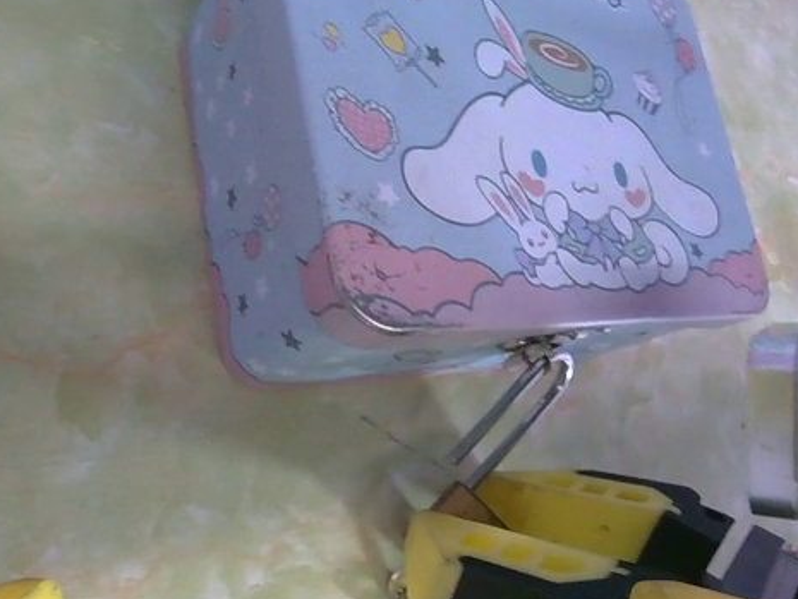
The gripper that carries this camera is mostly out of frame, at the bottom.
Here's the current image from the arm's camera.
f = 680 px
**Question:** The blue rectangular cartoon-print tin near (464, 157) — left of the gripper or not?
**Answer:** no

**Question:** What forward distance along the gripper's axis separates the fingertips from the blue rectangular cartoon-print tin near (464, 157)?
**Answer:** 4.1 inches

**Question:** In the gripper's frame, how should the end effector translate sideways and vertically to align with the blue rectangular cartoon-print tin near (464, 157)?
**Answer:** right by 1.1 inches; up by 1.4 inches

